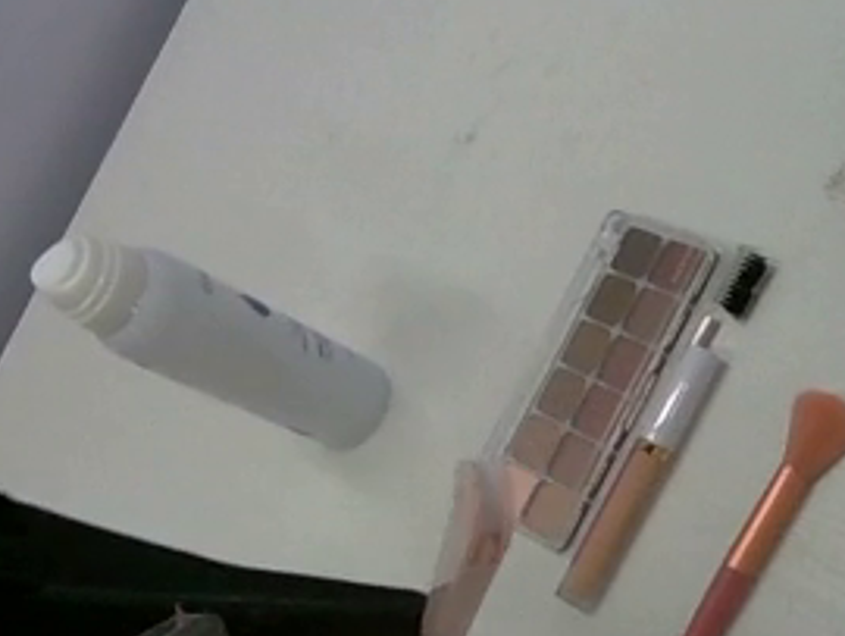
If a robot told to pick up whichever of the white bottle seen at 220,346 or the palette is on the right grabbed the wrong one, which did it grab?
the white bottle
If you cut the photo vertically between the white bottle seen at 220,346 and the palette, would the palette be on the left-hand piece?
no
